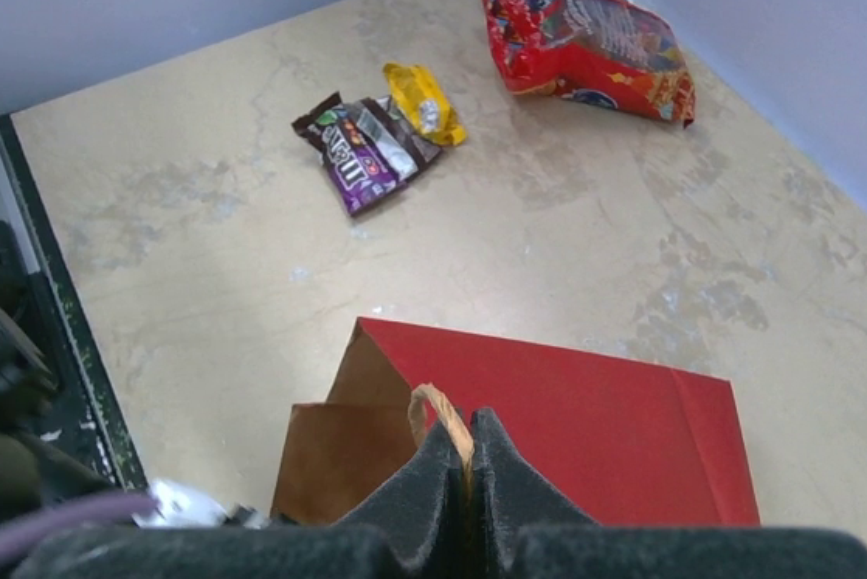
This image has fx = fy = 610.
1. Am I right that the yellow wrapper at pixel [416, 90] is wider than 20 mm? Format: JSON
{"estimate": true}
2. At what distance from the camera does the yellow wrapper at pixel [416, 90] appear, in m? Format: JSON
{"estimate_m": 0.617}
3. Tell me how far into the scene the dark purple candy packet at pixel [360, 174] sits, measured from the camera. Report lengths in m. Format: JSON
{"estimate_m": 0.576}
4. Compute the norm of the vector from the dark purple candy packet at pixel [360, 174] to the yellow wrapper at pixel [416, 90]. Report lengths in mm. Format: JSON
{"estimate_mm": 117}
